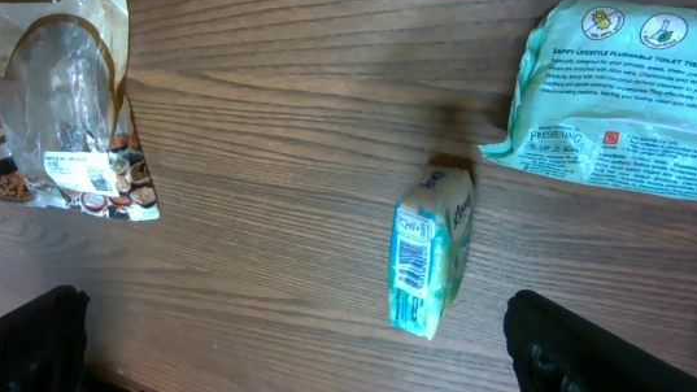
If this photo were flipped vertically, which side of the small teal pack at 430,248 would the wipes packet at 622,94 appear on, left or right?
right
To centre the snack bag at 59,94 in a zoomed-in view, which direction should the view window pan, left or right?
left
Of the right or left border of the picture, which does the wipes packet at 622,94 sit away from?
left
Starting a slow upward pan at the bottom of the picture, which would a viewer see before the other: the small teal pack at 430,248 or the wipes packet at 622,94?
the small teal pack
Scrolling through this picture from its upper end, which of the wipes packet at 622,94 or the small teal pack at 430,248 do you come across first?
the wipes packet
